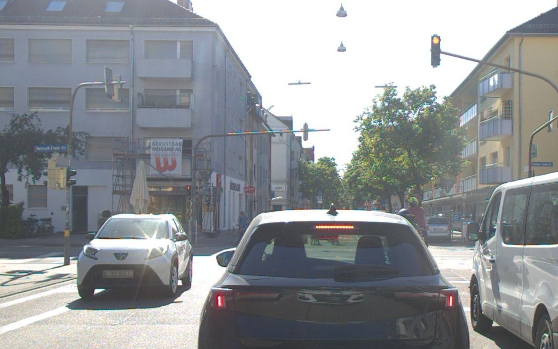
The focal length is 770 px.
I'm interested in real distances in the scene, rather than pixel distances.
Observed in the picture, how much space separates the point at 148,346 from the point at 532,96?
41.3 m

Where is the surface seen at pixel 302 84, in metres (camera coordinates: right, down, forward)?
(1.44, -5.21, 47.28)

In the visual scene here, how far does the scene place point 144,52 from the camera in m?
48.3

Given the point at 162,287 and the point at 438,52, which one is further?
the point at 438,52

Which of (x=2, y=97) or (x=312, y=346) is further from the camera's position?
(x=2, y=97)

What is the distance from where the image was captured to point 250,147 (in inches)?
2655

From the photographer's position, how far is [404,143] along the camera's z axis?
52664mm

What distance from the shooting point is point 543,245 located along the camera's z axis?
712cm

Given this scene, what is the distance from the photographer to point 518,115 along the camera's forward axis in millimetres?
46256

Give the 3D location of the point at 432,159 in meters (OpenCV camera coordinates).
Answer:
(10.73, -1.03, 53.17)

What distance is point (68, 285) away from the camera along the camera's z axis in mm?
17590

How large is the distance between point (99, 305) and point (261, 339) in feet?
30.5

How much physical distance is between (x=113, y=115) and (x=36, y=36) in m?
6.47

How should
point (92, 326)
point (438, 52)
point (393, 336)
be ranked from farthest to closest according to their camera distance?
point (438, 52), point (92, 326), point (393, 336)

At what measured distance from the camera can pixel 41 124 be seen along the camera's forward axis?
48475 millimetres

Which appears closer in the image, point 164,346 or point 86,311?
point 164,346

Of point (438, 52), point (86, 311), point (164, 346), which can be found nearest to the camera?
point (164, 346)

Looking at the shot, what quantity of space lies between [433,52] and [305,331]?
18633mm

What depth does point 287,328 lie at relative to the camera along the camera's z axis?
15.0 ft

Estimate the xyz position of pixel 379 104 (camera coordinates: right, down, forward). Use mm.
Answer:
(7328, -4837, 55714)

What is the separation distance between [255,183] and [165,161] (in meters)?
27.4

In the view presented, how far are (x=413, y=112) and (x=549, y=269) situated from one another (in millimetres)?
53490

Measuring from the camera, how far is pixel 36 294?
50.8ft
